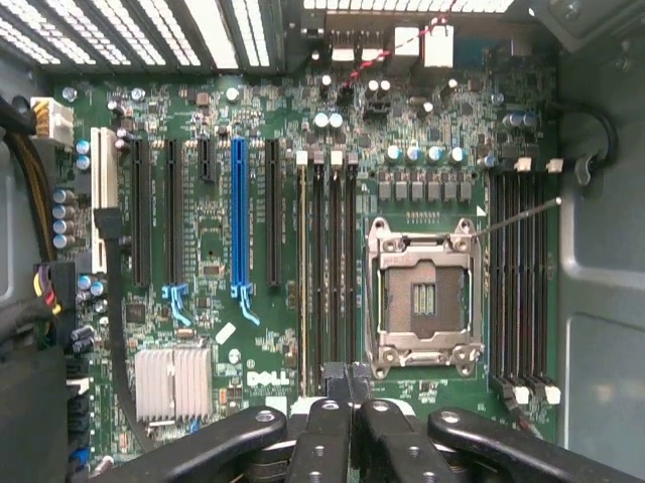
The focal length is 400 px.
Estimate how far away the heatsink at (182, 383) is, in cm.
24.0
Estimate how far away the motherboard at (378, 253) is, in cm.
25.6
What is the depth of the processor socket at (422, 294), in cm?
25.6
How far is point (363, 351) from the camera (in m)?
0.25
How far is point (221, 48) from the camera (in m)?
0.22
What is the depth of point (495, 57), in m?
0.25
